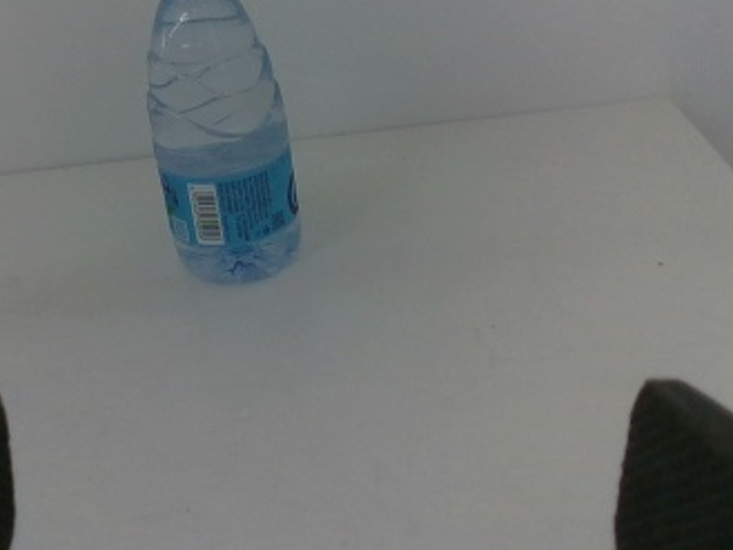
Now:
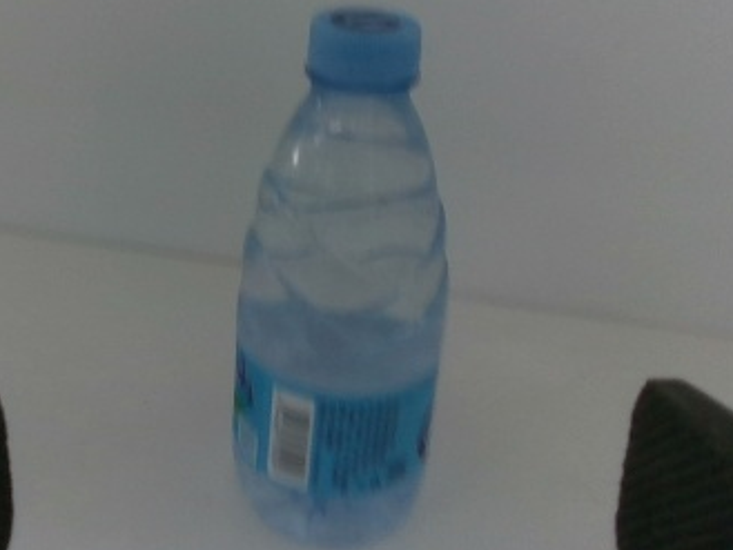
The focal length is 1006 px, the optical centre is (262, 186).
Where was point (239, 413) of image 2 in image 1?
[171, 215]
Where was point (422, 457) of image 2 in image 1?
[294, 209]
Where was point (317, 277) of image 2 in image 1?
[196, 107]
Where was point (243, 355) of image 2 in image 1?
[164, 174]
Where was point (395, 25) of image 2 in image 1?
out of view
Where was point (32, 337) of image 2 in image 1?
[19, 229]
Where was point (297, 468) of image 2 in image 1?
[215, 234]
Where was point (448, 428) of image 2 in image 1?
[318, 209]
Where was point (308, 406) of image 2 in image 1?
[211, 188]
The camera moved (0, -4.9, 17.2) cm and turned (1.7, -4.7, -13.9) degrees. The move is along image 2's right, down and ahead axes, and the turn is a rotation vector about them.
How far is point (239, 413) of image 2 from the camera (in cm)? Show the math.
In image 1: (171, 215)
Lens distortion: small
Without the rotation = (171, 215) rotated by (-1.7, 4.7, 13.9) degrees = (245, 232)
Disparity in y = 232 - 413 = -181 px
Pixels from centre = 232 - 186 = 46 px
Depth = (focal length × move down - pixels from centre × move ahead) / disparity = (1006 × (-4.9) - 46 × 17.2) / (-181) = (-4929.4 - 791.2) / (-181) = -5720.6 / (-181) = 31.6 cm
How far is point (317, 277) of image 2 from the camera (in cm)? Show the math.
In image 1: (196, 107)
Lens distortion: small
Without the rotation = (196, 107) rotated by (-1.7, 4.7, 13.9) degrees = (295, 133)
Disparity in y = 133 - 277 = -144 px
Pixels from centre = 133 - 186 = -53 px
Depth = (focal length × move down - pixels from centre × move ahead) / disparity = (1006 × (-4.9) - (-53) × 17.2) / (-144) = (-4929.4 - (-911.6)) / (-144) = -4017.8 / (-144) = 27.9 cm
